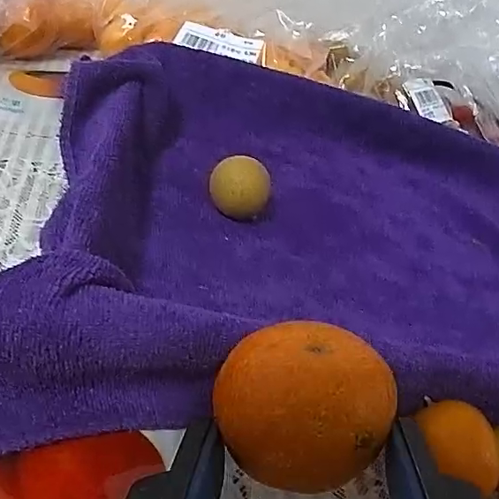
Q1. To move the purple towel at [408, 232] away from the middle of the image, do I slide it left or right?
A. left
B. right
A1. B.

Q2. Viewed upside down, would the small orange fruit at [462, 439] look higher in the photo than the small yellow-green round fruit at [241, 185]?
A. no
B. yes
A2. B.

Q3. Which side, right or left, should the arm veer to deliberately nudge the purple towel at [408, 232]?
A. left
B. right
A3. B.

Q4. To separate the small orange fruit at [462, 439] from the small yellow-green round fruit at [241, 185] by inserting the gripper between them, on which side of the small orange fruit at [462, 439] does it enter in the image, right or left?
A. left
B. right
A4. A.

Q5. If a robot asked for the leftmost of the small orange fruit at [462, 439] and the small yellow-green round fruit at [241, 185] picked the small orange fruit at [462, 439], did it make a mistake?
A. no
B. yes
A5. B.

